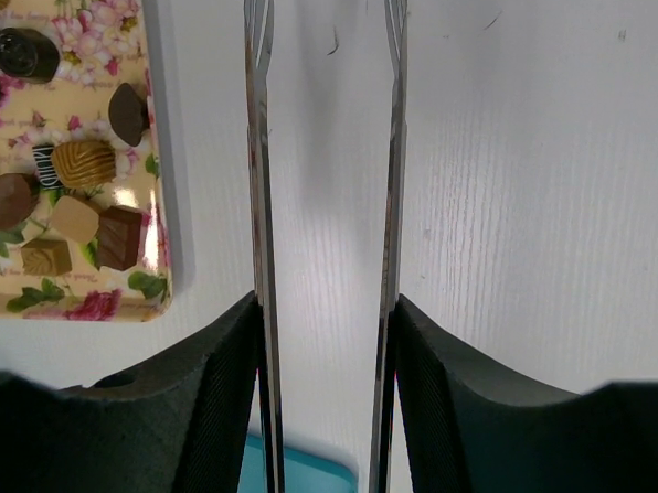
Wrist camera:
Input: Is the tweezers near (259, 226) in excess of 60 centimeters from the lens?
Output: No.
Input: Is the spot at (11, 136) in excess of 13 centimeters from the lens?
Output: Yes.
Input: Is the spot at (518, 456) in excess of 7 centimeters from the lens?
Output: No.
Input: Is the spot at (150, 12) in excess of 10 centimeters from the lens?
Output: Yes.
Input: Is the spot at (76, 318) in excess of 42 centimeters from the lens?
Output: No.
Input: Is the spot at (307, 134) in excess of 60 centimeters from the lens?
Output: No.
